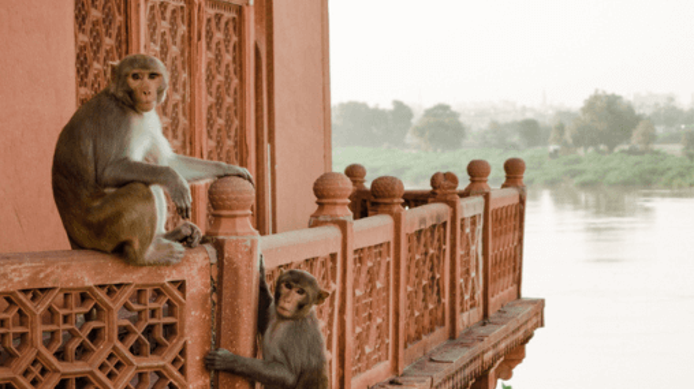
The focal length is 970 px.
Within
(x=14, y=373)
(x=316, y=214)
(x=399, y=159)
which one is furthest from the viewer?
(x=399, y=159)

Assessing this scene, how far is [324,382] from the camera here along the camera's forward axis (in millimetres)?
3441

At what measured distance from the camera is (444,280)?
562 centimetres

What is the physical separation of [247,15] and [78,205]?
360 centimetres

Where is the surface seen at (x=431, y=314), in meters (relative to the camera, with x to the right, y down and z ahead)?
(0.49, 0.70, 5.57)

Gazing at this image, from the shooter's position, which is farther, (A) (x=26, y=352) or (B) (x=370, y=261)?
(B) (x=370, y=261)

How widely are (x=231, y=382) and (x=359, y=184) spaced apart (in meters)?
4.53

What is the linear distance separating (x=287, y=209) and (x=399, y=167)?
32222 millimetres

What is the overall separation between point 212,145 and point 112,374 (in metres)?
3.28

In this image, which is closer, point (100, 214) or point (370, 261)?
point (100, 214)

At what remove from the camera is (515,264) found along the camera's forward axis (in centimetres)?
723

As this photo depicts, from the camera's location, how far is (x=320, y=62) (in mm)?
7647

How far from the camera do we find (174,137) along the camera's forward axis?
19.8ft

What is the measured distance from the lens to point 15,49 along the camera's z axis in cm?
468

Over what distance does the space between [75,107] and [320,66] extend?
9.40ft

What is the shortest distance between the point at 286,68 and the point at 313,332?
13.0 feet

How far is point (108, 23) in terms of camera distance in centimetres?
551

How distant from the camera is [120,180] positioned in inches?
129

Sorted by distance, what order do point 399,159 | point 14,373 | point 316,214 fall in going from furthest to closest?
1. point 399,159
2. point 316,214
3. point 14,373

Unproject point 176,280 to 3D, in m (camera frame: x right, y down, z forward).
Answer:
(-0.56, 0.29, 3.23)

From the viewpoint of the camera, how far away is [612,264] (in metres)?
36.5

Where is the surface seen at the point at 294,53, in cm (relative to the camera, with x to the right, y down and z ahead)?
(-39, -104, 721)
